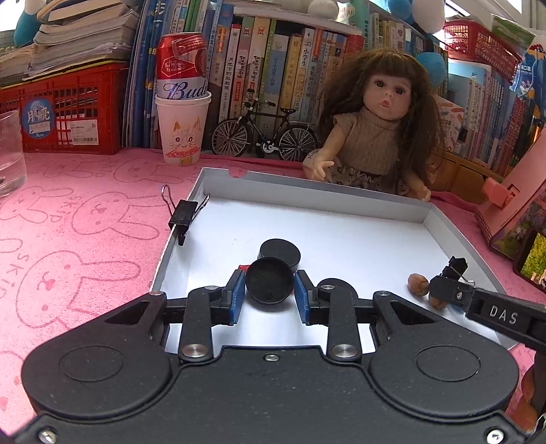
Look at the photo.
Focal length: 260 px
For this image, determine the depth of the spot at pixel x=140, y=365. approx. 4.9cm
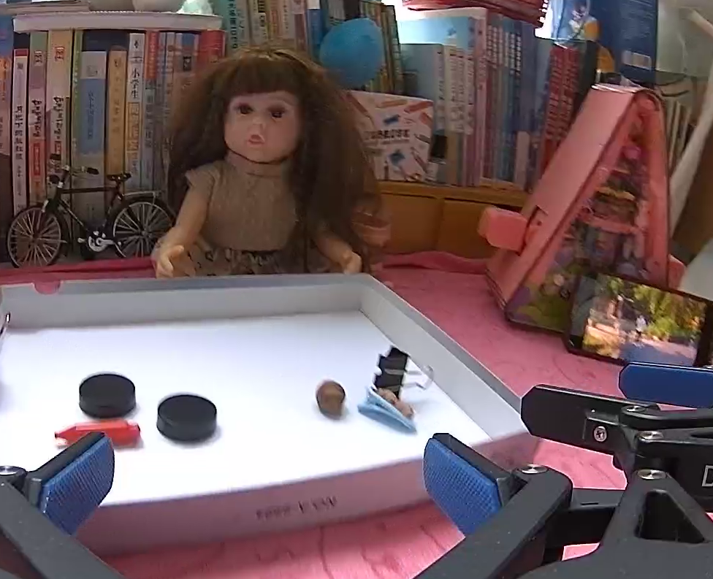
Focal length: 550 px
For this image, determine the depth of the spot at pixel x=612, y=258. approx. 50.1cm
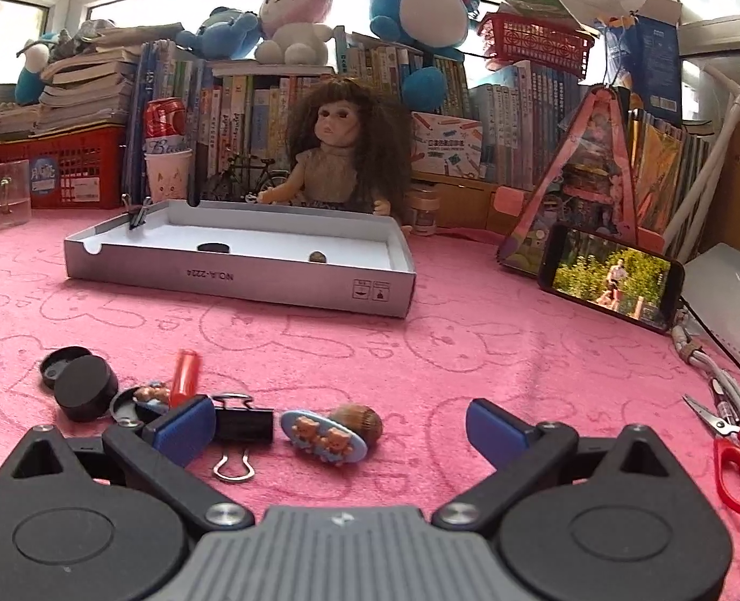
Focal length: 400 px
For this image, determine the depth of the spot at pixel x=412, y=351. approx. 26.0cm
